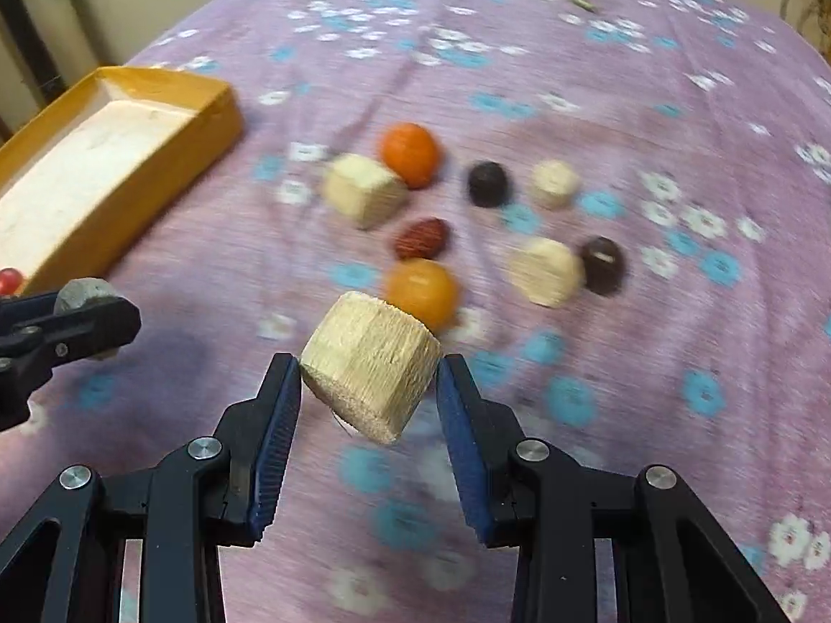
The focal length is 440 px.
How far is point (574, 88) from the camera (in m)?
0.283
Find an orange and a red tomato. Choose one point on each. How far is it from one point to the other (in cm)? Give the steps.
Orange: pixel (408, 149), depth ≈ 22.5 cm
Red tomato: pixel (5, 282), depth ≈ 22.2 cm
Gap across the image ≈ 27.1 cm
Depth gap = 22.5 - 22.2 = 0.3 cm
Total distance = √(gap across the image² + depth gap²) = √(27.1² + 0.3²) = 27.1 cm
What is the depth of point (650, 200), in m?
0.208
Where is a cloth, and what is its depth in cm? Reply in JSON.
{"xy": [380, 593], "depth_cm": 12.0}
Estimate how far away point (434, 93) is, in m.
0.300
